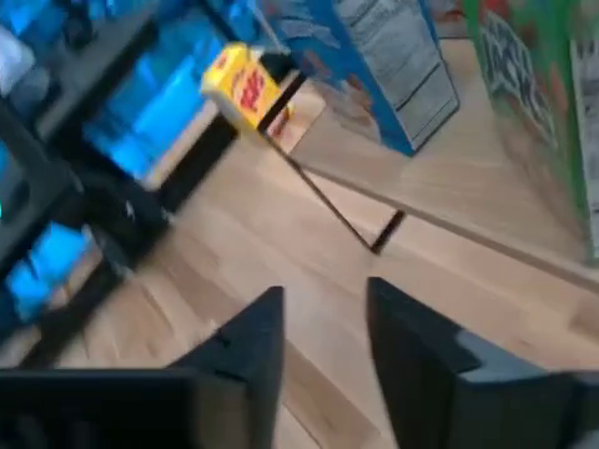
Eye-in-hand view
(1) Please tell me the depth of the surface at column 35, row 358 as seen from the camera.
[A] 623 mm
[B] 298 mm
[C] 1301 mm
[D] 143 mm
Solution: A
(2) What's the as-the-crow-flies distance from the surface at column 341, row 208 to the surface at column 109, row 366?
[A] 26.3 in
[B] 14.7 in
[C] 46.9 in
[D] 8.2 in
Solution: B
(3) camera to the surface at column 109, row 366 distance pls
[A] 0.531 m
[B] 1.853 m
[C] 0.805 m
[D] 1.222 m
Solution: A
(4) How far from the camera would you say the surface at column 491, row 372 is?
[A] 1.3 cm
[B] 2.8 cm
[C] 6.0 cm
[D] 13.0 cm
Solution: C
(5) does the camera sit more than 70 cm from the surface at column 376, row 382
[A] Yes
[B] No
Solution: B
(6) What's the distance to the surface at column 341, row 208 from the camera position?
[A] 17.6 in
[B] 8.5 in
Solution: A
